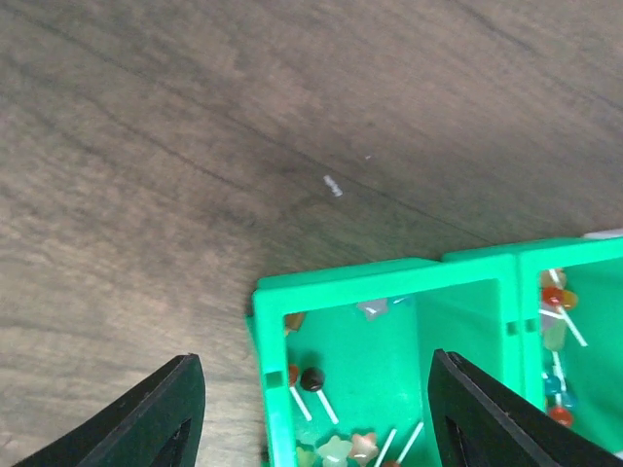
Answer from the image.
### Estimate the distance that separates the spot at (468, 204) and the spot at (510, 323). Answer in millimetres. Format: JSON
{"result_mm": 105}

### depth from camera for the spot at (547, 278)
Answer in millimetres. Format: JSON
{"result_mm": 264}

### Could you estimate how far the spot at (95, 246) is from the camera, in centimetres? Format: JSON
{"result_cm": 19.8}

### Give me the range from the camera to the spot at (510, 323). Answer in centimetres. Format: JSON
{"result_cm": 17.4}

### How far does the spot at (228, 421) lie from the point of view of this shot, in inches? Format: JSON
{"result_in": 8.8}

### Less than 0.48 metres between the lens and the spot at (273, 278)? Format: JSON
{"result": true}

